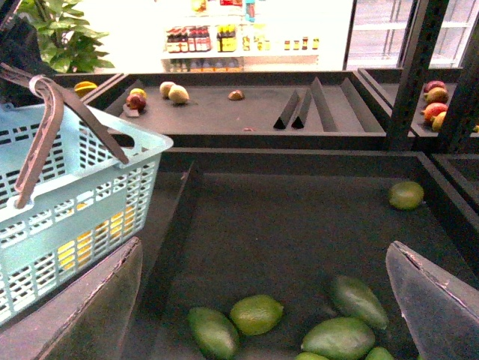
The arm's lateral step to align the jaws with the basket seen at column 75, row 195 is 0.207 m to the left.
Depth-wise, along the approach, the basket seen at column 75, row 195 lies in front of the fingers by 0.227 m.
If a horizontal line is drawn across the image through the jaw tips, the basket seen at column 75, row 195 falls above it.
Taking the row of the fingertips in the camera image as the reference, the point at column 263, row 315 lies below it.
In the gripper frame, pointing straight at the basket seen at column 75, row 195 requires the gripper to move down.
